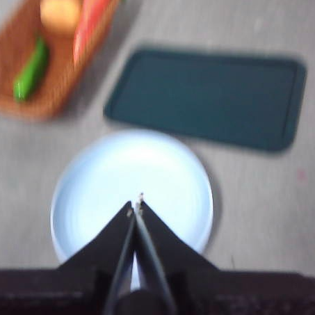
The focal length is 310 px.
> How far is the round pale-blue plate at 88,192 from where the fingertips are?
Right now, the round pale-blue plate at 88,192 is 0.310 m from the gripper tips.
